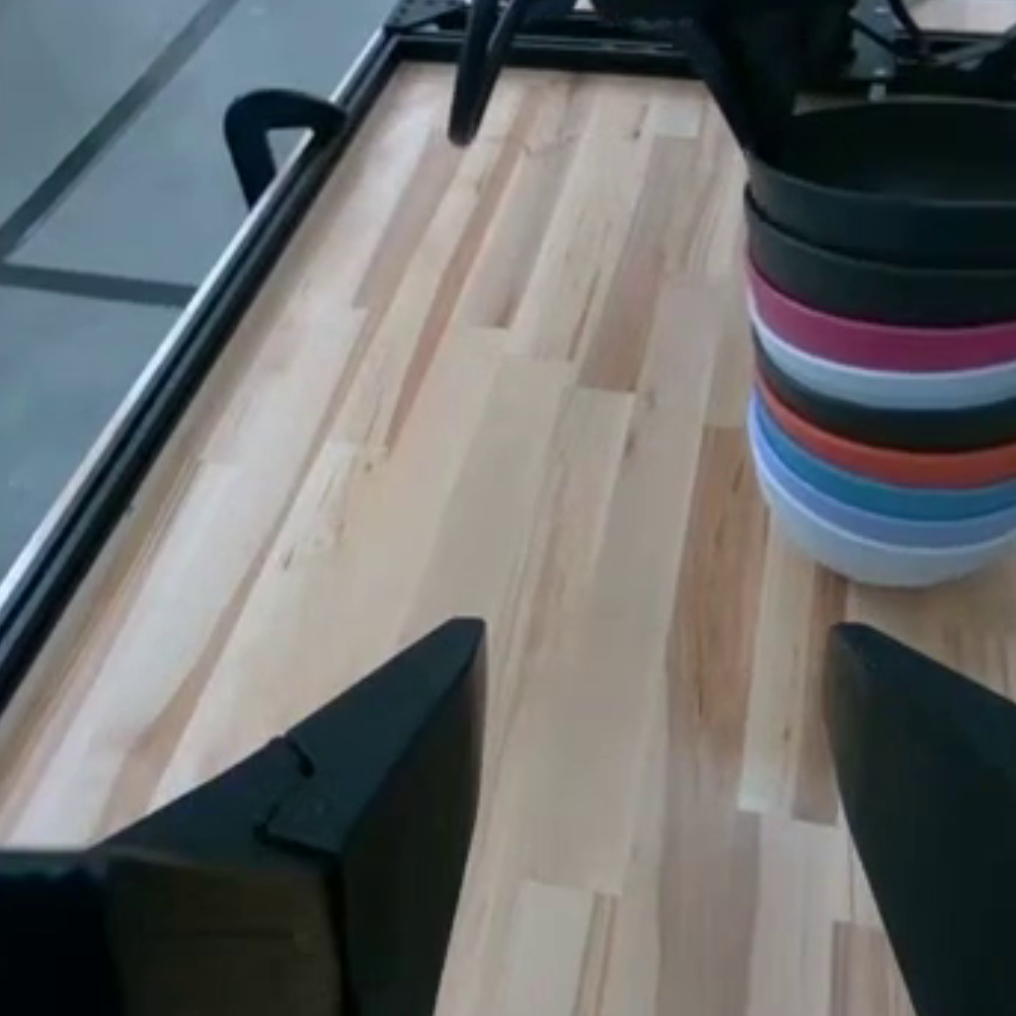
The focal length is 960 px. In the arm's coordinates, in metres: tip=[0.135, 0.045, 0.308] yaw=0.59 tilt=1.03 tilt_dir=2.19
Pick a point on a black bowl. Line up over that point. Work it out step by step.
Black bowl: at (943, 164)
Going straight down, the gripper lands: below the picture
Error right in the picture ≈ 0.142 m
Error up in the picture ≈ 0.333 m
Picture right, in the arm's axes = (cos(yaw), sin(yaw)) = (cos(0.59), sin(0.59)) = (0.831, 0.556)
Picture up, in the arm's axes = (-sin(yaw), cos(yaw)) = (-0.556, 0.831)
Move = error right · picture right + error up · picture up = 0.142 · (0.831, 0.556) + 0.333 · (-0.556, 0.831) = (-0.067, 0.356) m
New position = tip + move = (0.135, 0.045) + (-0.067, 0.356) = (0.068, 0.401) m
Length of the move = √((-0.067)² + 0.356²) = 0.362 m
Already lined up (within 0.02 m)? 0.362 ≥ 0.02, so no
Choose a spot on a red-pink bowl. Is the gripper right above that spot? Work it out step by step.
Red-pink bowl: at (890, 348)
Going straight down, the gripper lands: below the picture
Error right in the picture ≈ 0.095 m
Error up in the picture ≈ 0.213 m
Picture right, in the arm's axes = (cos(yaw), sin(yaw)) = (cos(0.59), sin(0.59)) = (0.831, 0.556)
Picture up, in the arm's axes = (-sin(yaw), cos(yaw)) = (-0.556, 0.831)
Move = error right · picture right + error up · picture up = 0.095 · (0.831, 0.556) + 0.213 · (-0.556, 0.831) = (-0.039, 0.230) m
New position = tip + move = (0.135, 0.045) + (-0.039, 0.230) = (0.096, 0.275) m
Length of the move = √((-0.039)² + 0.230²) = 0.233 m
Lined up (within 0.02 m)? 0.233 ≥ 0.02, so no
